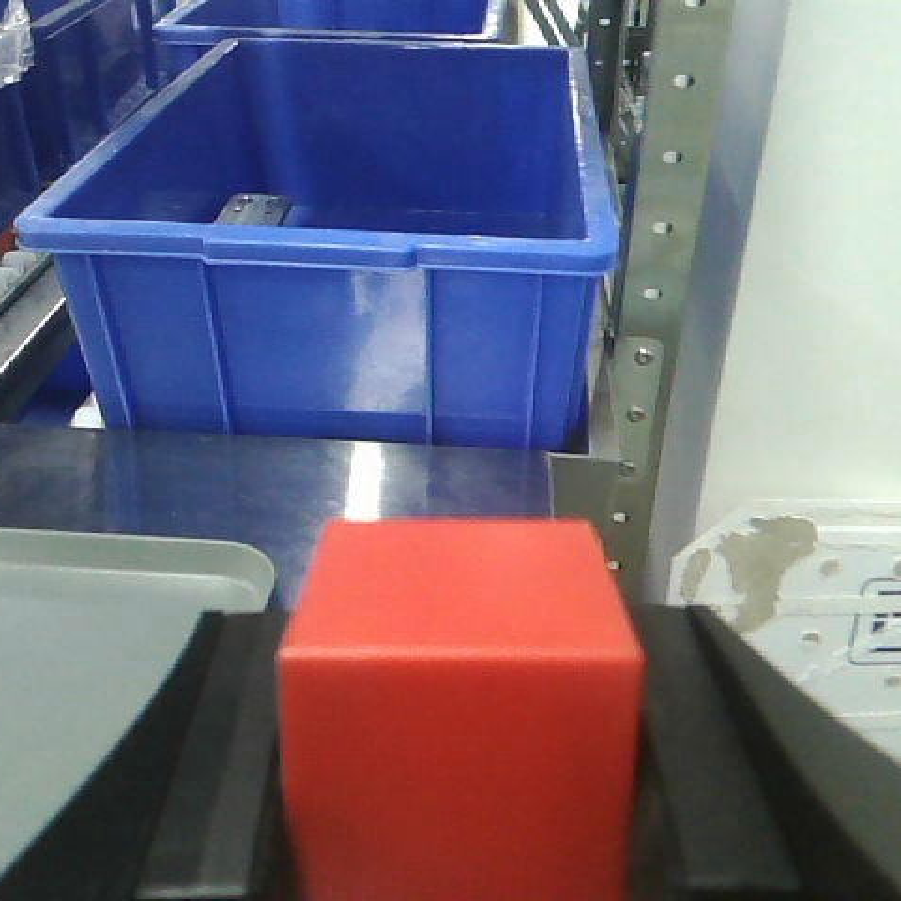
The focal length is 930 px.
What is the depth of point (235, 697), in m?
0.093
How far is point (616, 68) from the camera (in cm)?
115.4
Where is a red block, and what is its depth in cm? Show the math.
Pixel: (455, 731)
Edge pixels: (278, 709), (641, 709)
Apparent span = 641 - 278 = 363 px
Actual span: about 3.2 cm
Depth = focal length * actual span / apparent span = 930 * 3.2 / 363 = 8.2 cm
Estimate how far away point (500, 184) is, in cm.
95.1
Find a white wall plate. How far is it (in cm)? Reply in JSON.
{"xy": [864, 622], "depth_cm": 89.0}
